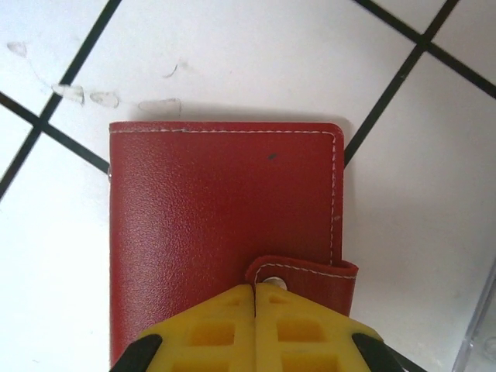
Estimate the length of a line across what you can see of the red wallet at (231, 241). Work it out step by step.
Actual size ~ 7.9 cm
Opposite edges: (110, 243), (341, 241)
Apparent size = sqrt((341 - 110)**2 + (243 - 241)**2) = 231 px
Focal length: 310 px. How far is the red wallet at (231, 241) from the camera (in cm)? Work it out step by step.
Depth = focal length * actual size / apparent size = 310 * 7.9 / 231 = 10.6 cm
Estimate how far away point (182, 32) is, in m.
0.11
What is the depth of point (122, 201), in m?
0.10
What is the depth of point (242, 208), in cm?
10.1
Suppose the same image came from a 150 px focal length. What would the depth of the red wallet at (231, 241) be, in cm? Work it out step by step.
Depth = focal length * actual size / apparent size = 150 * 7.9 / 231 = 5.1 cm
